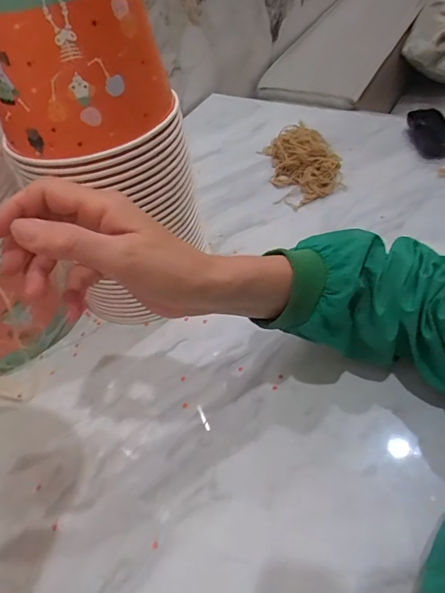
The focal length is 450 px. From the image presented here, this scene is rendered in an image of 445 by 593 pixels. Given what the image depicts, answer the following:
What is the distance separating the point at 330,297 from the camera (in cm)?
35.5

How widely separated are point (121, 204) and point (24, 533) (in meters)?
0.30

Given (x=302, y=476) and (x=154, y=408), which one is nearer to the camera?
(x=302, y=476)

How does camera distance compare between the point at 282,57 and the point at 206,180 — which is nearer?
the point at 206,180

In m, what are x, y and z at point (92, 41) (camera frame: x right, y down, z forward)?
(-0.095, -0.187, 0.323)

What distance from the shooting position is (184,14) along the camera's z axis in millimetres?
785

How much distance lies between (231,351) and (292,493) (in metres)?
0.15

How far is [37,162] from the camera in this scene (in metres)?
0.37

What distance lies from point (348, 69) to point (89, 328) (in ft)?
4.07

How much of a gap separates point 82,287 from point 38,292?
0.03 metres

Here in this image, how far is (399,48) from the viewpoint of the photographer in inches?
44.48

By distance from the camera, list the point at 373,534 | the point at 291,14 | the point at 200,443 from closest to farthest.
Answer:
the point at 373,534 → the point at 200,443 → the point at 291,14

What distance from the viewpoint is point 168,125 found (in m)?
0.40

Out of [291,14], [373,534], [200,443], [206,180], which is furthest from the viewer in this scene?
[291,14]

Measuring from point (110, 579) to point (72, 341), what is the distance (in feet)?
0.82

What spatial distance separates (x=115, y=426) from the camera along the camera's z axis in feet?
1.44

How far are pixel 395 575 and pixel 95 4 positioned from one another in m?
0.47

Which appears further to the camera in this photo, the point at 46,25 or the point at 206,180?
the point at 206,180

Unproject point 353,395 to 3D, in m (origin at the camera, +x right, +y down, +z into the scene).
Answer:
(0.127, 0.095, 0.432)

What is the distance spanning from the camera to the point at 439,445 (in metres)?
0.39

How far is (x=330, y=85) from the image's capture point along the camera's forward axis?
55.16 inches

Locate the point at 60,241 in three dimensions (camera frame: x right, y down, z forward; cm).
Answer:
(-9.2, -3.2, 25.4)

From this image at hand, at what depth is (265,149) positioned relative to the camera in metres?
0.73
